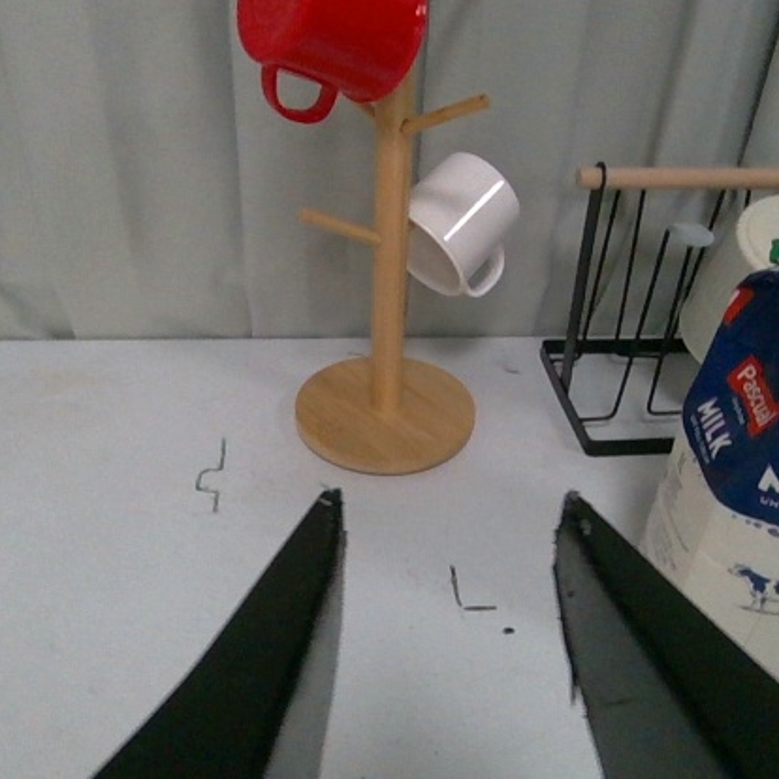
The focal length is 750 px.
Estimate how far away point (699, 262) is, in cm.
55.3
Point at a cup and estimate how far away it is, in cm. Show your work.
Position in the image: (463, 206)
Edge pixels: (461, 294), (466, 153)
Size in pixels = √((466 − 461)² + (294 − 153)²) = 141 px
Actual size ≈ 9.2 cm
Depth = focal length × actual size ÷ size in pixels = 750 × 9.2 ÷ 141 = 48.9 cm
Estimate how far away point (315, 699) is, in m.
0.08
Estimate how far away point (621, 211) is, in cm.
53.5
